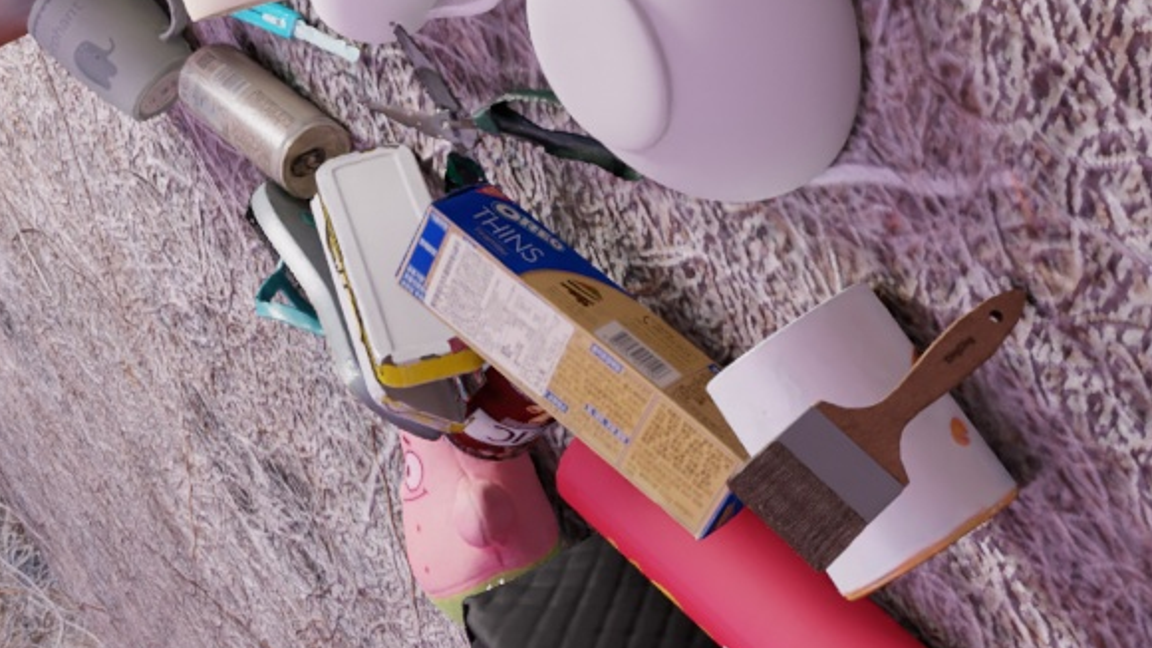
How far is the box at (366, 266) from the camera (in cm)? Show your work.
Edges: (357, 151), (441, 432)
Actual size across the line of sight ≈ 16.3 cm
Size in the image = √((441 - 357)² + (432 - 151)²) = 293 px
Focal length ≈ 1820 px
Depth = focal length · actual size / size in the image = 1820 · 16.3 / 293 = 101.2 cm
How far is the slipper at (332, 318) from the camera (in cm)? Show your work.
Edges: (256, 188), (434, 439)
Actual size across the line of sight ≈ 18.2 cm
Size in the image = √((434 - 256)² + (439 - 188)²) = 308 px
Depth = focal length · actual size / size in the image = 1820 · 18.2 / 308 = 107.5 cm
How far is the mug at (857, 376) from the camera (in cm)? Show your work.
Edges: (795, 320), (940, 553)
Actual size across the line of sight ≈ 11.3 cm
Size in the image = √((940 - 795)² + (553 - 320)²) = 274 px
Depth = focal length · actual size / size in the image = 1820 · 11.3 / 274 = 75.1 cm
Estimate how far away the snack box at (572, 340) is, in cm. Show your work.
Edges: (426, 214), (736, 472)
Actual size across the line of sight ≈ 19.8 cm
Size in the image = √((736 - 426)² + (472 - 214)²) = 403 px
Depth = focal length · actual size / size in the image = 1820 · 19.8 / 403 = 89.4 cm
